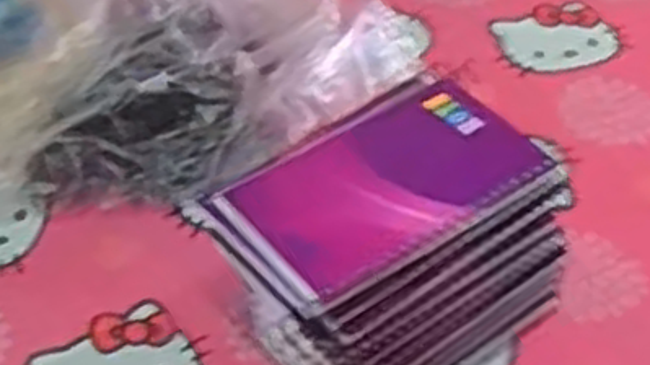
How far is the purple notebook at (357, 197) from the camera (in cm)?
48.8
